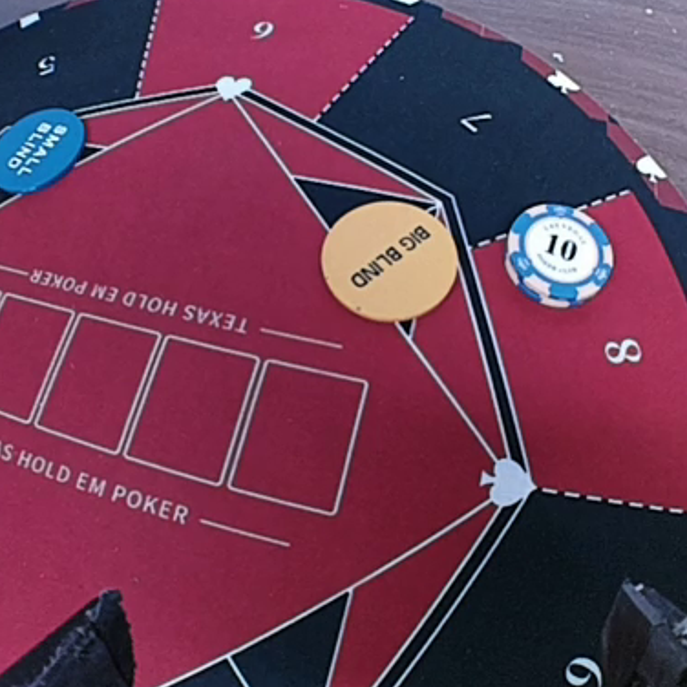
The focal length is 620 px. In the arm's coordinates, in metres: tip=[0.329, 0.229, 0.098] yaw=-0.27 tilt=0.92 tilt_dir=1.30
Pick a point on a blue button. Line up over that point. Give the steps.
Blue button: pixel (39, 148)
Spot straight below the gripper: (374, 627)
Offset right in the picture ≈ -0.148 m
Offset up in the picture ≈ 0.185 m
Picture right, in the arm's axes = (cos(yaw), sin(yaw)) = (cos(-0.27), sin(-0.27)) = (0.964, -0.267)
Picture up, in the arm's axes = (-sin(yaw), cos(yaw)) = (0.267, 0.964)
Move = offset right × picture right + offset up × picture up = -0.148 × (0.964, -0.267) + 0.185 × (0.267, 0.964) = (-0.093, 0.218) m
Goal = tip + move = (0.329, 0.229) + (-0.093, 0.218) = (0.236, 0.447) m
Length of the move = √((-0.093)² + 0.218²) = 0.237 m
Lined up before the move (within 0.02 m)? 0.237 ≥ 0.02, so no
